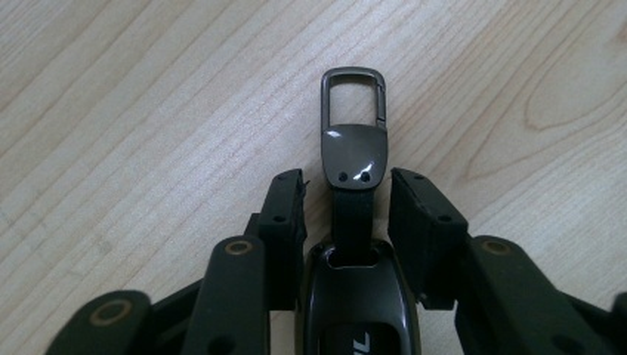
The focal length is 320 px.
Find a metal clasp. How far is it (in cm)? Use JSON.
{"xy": [354, 89], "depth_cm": 11.3}
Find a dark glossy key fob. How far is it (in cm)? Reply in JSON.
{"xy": [358, 303], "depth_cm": 8.3}
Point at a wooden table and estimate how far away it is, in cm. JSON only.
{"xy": [133, 111], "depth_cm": 11.5}
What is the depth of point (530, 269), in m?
0.061
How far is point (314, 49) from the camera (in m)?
0.113
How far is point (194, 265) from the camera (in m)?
0.120
